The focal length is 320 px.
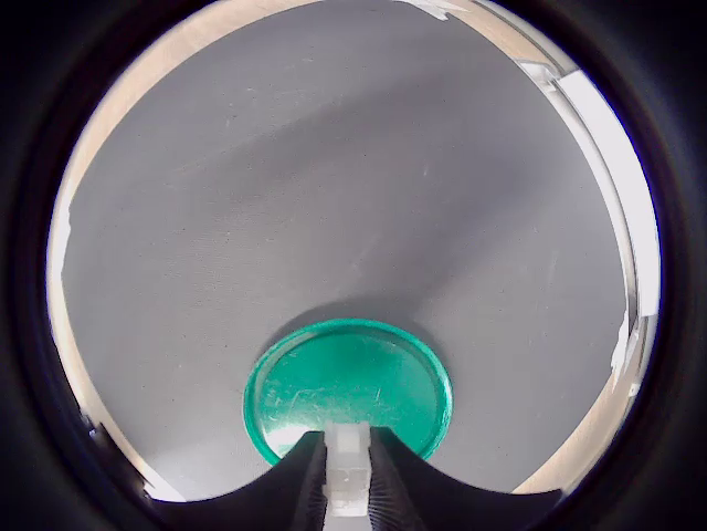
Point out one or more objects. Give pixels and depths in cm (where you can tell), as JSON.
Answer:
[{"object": "green lid", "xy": [348, 387], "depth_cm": 11.5}, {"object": "white terminal", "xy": [348, 459]}]

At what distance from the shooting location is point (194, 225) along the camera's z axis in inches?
4.31

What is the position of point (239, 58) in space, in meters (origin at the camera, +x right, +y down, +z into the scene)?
(-0.066, -0.121, 0.109)

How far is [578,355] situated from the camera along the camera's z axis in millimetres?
132

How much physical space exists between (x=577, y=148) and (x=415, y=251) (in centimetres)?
16.1

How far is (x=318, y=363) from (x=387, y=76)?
0.433 feet

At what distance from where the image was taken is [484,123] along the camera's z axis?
0.12 m

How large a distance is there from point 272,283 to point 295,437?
66 mm

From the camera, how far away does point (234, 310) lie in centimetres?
11.1

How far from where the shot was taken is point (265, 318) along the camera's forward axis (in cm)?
11.3

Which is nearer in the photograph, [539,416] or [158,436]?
[158,436]

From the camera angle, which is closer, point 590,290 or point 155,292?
point 155,292

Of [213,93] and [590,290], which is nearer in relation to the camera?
[213,93]

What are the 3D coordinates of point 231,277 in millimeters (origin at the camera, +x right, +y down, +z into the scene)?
(-48, 1, 111)

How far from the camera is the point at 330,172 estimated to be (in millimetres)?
115

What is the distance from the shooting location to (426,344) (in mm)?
119

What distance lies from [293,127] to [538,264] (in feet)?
0.42

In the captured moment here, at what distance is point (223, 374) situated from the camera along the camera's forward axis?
0.363 ft
